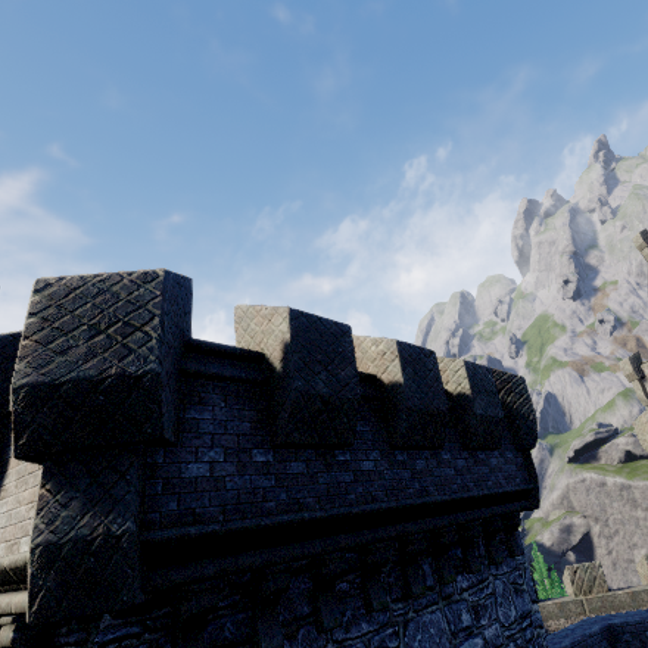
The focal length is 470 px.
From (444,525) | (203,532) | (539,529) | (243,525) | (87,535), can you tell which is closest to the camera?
(87,535)

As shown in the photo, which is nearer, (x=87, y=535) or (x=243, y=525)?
(x=87, y=535)

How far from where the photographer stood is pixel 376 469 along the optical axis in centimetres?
769

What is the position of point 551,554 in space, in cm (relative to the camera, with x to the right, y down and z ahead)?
(3518, 3497, 7348)

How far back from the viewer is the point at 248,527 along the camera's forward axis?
5695 millimetres

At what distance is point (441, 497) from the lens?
8604 millimetres

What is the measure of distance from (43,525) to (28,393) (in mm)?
1190

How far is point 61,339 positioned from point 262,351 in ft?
8.30

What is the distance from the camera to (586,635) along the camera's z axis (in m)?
14.1

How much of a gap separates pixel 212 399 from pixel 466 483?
5.87m

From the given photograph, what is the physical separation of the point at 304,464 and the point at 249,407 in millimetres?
1127

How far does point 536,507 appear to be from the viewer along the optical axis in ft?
37.5

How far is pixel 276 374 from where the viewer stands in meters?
6.55

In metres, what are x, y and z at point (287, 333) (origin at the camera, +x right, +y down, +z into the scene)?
(-0.46, 0.10, 6.56)

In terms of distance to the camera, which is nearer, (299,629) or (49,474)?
(49,474)

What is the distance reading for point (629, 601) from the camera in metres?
17.9

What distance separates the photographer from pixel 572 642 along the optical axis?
541 inches

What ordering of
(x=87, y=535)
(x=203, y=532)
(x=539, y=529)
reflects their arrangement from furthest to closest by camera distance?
(x=539, y=529) → (x=203, y=532) → (x=87, y=535)

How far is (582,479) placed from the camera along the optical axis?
246 feet

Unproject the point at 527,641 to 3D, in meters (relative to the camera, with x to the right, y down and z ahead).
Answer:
(4.23, 6.43, 10.06)

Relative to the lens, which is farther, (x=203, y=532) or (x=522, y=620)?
(x=522, y=620)

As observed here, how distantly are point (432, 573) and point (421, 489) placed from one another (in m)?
1.51

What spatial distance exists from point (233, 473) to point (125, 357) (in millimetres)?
1880
